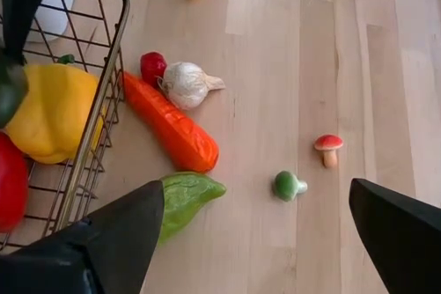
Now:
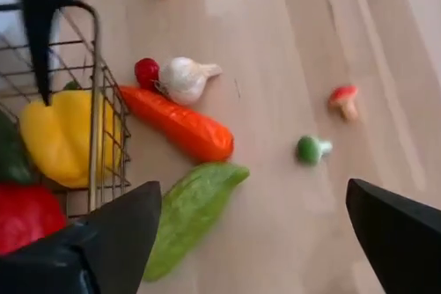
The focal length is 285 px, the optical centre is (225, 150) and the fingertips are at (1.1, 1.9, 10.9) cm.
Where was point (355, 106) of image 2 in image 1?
[336, 157]
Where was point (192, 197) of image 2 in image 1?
[166, 200]
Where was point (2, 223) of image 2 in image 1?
out of view
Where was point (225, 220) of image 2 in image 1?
[190, 231]
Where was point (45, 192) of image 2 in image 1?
[16, 154]
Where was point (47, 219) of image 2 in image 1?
[7, 184]
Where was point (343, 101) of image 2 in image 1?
[327, 149]
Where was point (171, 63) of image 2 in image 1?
[179, 66]
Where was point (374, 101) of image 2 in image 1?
[354, 157]
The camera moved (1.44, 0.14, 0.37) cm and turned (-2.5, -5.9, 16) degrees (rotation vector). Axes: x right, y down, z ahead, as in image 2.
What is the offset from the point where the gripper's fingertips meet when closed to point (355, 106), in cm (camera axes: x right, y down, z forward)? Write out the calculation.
Match in image 1: (336, 157)
Lens distortion: small
Corrected for the turn = (336, 157) rotated by (2.5, 5.9, -16) degrees = (367, 108)
Disparity in x = 367 − 355 = 12 px
Pixels from centre = 367 − 225 = 142 px
Depth = (focal length × move right − pixels from centre × move ahead) / disparity = (285 × 1.44 − 142 × 0.37) / 12 = (410.4 − 52.54) / 12 = 357.86 / 12 = 29.8 cm
Right of the camera = (x − centre x) × depth / focal length = (355 − 225) × 29.8 / 285 = 13.6 cm
Down from the camera = (y − centre y) × depth / focal length = (106 − 150) × 29.8 / 285 = -4.6 cm
From the fingertips = (right, down, depth) − fingertips = (13.6, -4.6, 29.8) − (1.1, 1.9, 10.9) = (12.5, -6.5, 18.9) cm
Between the fingers? no
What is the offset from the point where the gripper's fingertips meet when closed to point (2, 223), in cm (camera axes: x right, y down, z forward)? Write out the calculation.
Match in image 1: out of view, so can't triangulate
Depth by eye ≈ 21.1 cm
Right of the camera ≈ -16.8 cm
Down from the camera ≈ 5.5 cm
From the fingertips = (right, down, depth) − fingertips = (-16.8, 5.5, 21.1) − (1.1, 1.9, 10.9) = (-17.9, 3.6, 10.2) cm
Between the fingers? no
